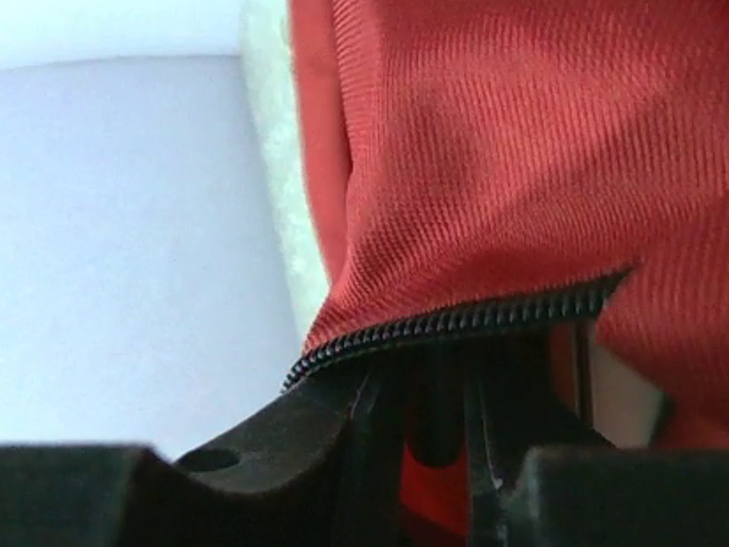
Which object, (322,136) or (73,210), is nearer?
(322,136)

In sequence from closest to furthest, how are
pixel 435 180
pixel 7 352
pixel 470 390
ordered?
pixel 470 390 → pixel 435 180 → pixel 7 352

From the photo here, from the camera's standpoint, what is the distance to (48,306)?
911mm

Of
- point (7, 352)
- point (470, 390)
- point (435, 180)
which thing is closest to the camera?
point (470, 390)

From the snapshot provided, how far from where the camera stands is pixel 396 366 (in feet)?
0.359

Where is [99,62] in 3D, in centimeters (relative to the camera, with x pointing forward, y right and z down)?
(96.3, -31.8, -25.8)

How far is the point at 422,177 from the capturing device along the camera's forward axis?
4.81 inches

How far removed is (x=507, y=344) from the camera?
0.363 feet

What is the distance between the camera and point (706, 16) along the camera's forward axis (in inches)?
3.78

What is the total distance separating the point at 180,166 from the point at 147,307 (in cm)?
17.7

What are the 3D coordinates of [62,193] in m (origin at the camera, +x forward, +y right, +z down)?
(0.934, -0.345, -0.095)

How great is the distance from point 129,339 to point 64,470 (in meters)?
0.926

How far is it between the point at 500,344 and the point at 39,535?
0.084 meters

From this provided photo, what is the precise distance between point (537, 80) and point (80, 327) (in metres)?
0.878

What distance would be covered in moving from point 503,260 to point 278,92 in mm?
673

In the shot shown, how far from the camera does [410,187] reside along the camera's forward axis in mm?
123

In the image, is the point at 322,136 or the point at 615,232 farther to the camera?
the point at 322,136

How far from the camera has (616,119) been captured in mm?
100

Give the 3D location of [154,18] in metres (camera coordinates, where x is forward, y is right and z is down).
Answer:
(0.873, -0.232, -0.286)

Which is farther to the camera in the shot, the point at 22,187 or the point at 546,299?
the point at 22,187

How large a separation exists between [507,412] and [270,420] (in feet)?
0.088

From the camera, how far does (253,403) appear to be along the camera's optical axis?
94.5 cm

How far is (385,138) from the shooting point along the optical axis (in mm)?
131
